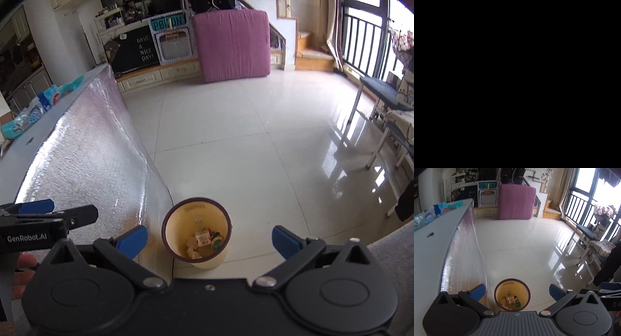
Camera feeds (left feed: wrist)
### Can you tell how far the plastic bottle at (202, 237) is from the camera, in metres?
0.787

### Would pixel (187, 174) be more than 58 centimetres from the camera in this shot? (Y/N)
Y.

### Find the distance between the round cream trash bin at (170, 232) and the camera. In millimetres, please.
728

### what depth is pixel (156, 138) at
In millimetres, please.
1421

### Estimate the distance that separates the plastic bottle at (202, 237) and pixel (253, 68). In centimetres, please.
175.1

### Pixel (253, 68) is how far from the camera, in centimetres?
172.6

